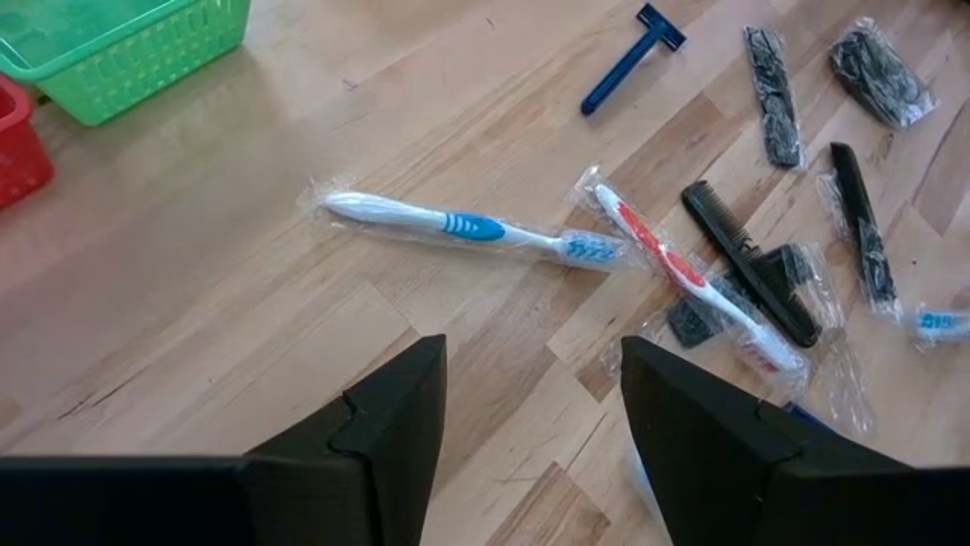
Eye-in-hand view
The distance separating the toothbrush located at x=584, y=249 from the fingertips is 171 millimetres.
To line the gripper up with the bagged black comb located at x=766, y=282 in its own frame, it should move 170 millimetres right and 56 millimetres down.
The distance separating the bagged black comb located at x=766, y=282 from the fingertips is 269 millimetres.
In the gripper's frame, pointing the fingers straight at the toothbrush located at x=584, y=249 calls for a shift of 43 millimetres right and 22 millimetres down.
